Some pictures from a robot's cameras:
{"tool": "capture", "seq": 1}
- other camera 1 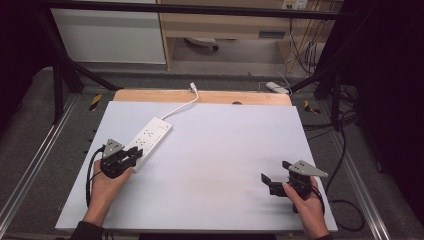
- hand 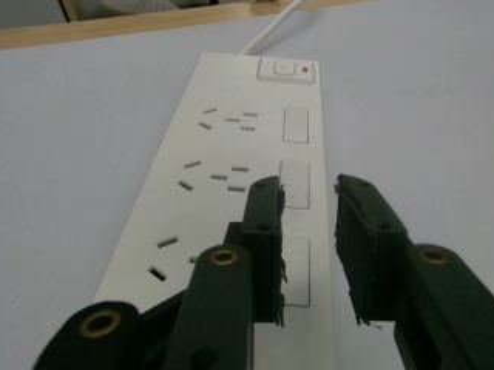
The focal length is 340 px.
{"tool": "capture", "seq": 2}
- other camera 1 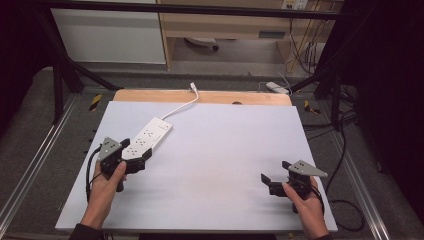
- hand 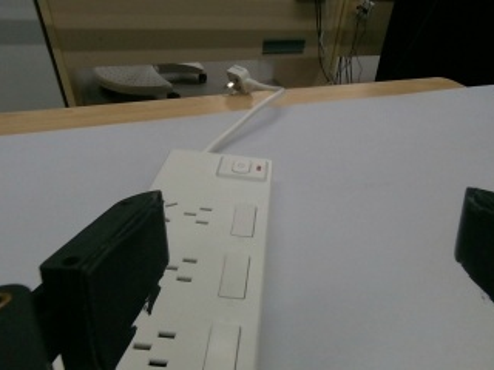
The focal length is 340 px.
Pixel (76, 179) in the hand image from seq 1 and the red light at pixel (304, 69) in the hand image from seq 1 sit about 0.16 m from each other.
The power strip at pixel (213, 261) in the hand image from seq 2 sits 0.19 m from the camera.
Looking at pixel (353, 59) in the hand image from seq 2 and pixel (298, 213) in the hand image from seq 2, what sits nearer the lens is pixel (298, 213) in the hand image from seq 2.
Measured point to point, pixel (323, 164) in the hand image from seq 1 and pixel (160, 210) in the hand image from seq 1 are 0.08 m apart.
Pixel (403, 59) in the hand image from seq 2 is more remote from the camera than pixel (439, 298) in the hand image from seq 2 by 1.16 m.
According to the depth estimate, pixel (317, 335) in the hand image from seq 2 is 0.19 m from the camera.
